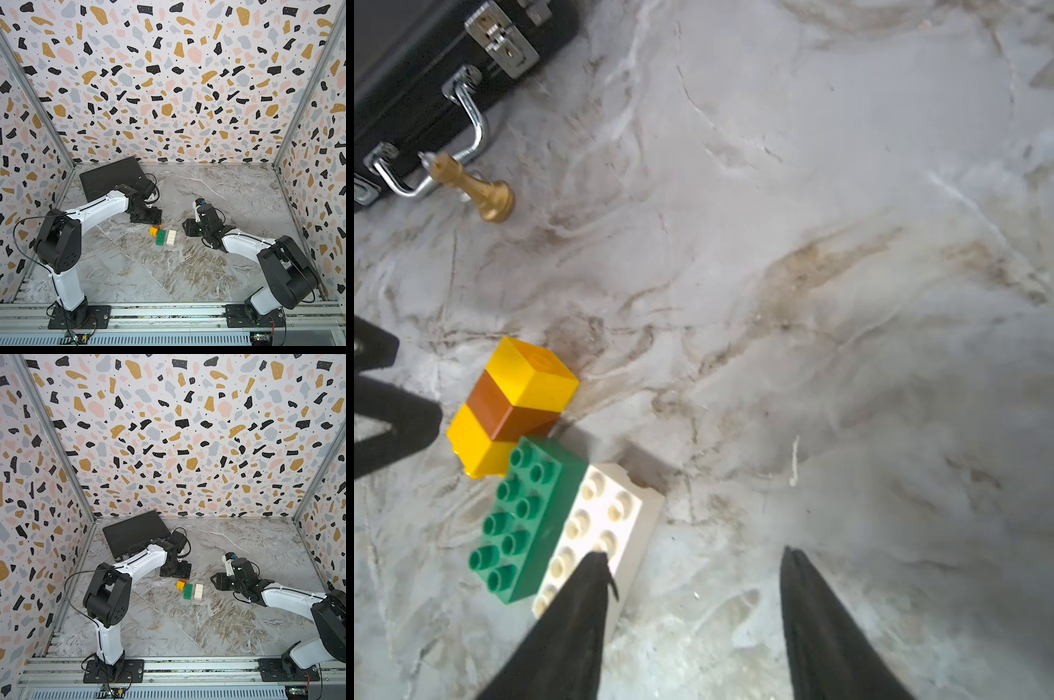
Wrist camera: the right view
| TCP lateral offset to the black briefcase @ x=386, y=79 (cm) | left 22.7 |
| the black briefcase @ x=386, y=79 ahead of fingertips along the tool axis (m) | 0.270 |
